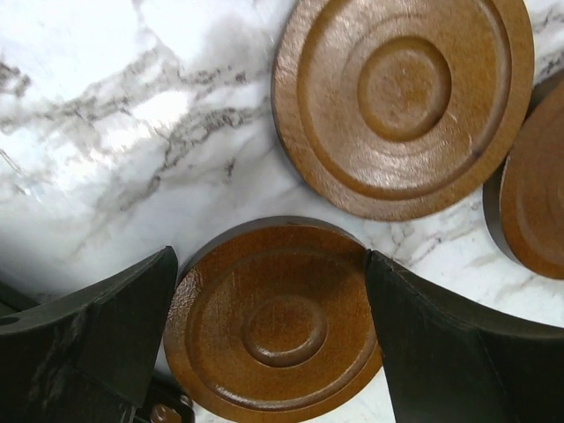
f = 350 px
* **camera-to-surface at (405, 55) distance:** 5.3 in.
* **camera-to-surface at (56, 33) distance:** 4.8 in.
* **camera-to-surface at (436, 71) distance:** 5.5 in.
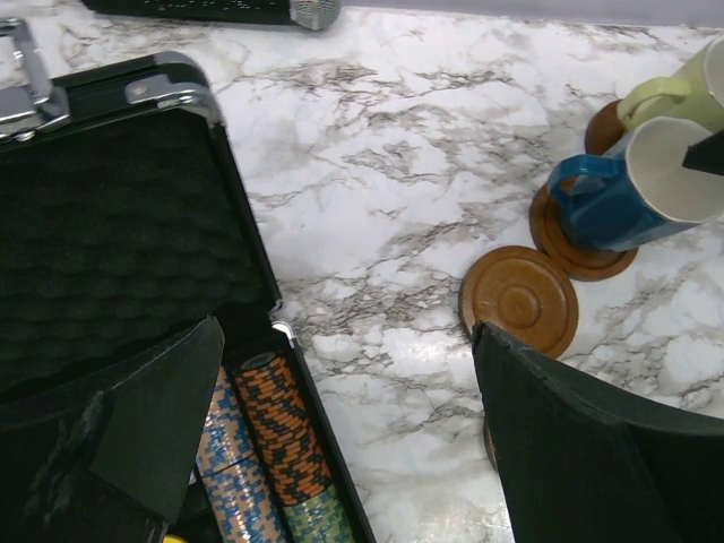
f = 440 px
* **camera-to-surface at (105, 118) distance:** 5.7 in.
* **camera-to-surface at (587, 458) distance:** 3.0 in.
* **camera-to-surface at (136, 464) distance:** 3.7 in.
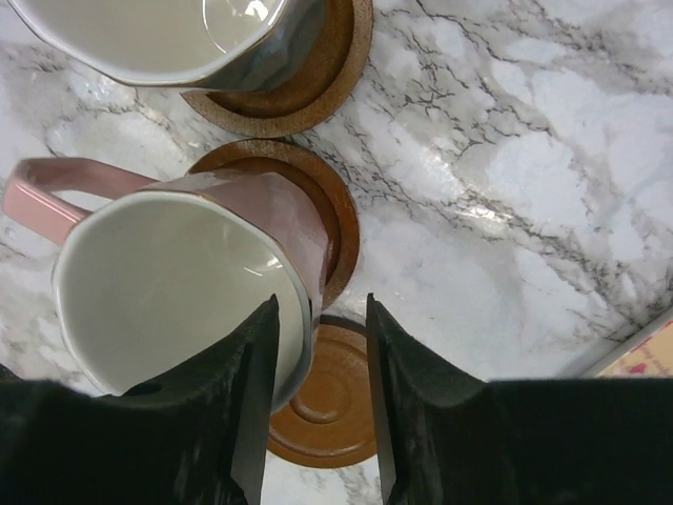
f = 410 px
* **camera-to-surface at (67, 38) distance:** 4.2 in.
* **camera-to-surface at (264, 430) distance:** 4.6 in.
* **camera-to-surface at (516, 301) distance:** 9.8 in.
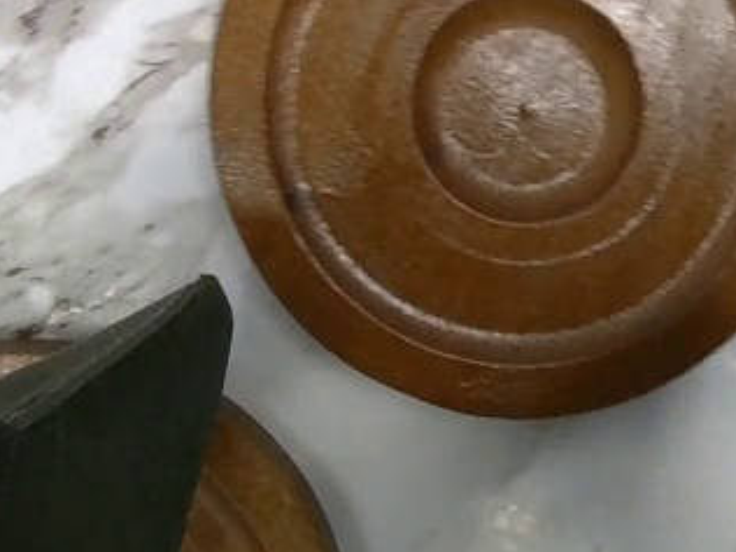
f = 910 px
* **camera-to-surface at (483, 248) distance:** 6.2 in.
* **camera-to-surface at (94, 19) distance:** 6.5 in.
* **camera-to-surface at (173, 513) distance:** 5.4 in.
